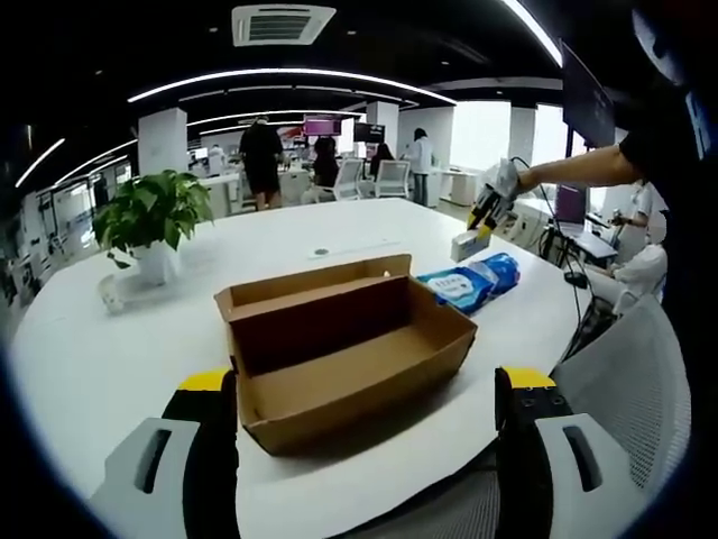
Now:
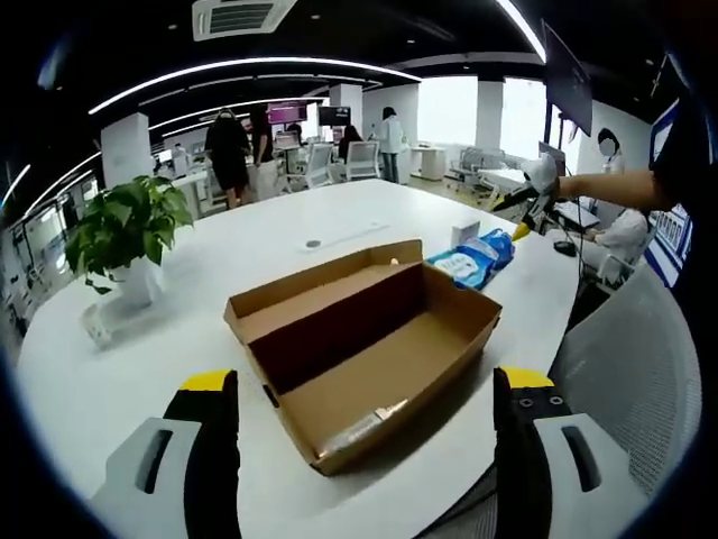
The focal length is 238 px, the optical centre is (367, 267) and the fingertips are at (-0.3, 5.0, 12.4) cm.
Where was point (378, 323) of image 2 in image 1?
[358, 328]
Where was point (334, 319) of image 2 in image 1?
[316, 317]
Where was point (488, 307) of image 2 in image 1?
[463, 324]
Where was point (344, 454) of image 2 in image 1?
[278, 428]
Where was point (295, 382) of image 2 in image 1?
[270, 366]
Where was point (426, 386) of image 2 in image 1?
[370, 384]
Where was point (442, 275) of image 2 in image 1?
[426, 290]
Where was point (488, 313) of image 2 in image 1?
[461, 331]
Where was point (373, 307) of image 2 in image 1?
[352, 311]
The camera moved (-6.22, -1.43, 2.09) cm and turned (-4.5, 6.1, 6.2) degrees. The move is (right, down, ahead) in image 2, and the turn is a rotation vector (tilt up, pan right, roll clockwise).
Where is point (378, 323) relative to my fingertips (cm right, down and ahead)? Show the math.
Match in image 1: (358, 328)
Lens distortion: small
Without the rotation = (358, 328) rotated by (4.5, -6.1, -6.2) degrees = (338, 311)
Parallax in x = 338 − 378 = -40 px
Pixels from centre = 338 − 367 = -29 px
Depth = (focal length × move right − pixels from centre × move ahead) / parallax = (238 × (-6.22) − (-29) × 2.09) / (-40) = (-1480.36 − (-60.61)) / (-40) = -1419.75 / (-40) = 35.5 cm
Right of the camera ≈ 1.7 cm
Down from the camera ≈ 8.7 cm
From the fingertips = (right, down, depth) − fingertips = (1.7, 8.7, 35.5) − (-0.3, 5.0, 12.4) = (2.0, 3.7, 23.1) cm
Would the fingertips close on that exact spot? no
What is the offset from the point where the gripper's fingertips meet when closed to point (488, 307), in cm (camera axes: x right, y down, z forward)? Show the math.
Match in image 1: (463, 324)
Lens distortion: too large to triangulate
Estimated depth ≈ 29.5 cm
Right of the camera ≈ 16.8 cm
Down from the camera ≈ 5.5 cm
From the fingertips = (right, down, depth) − fingertips = (16.8, 5.5, 29.5) − (-0.3, 5.0, 12.4) = (17.1, 0.5, 17.1) cm
Would the fingertips close on that exact spot? no
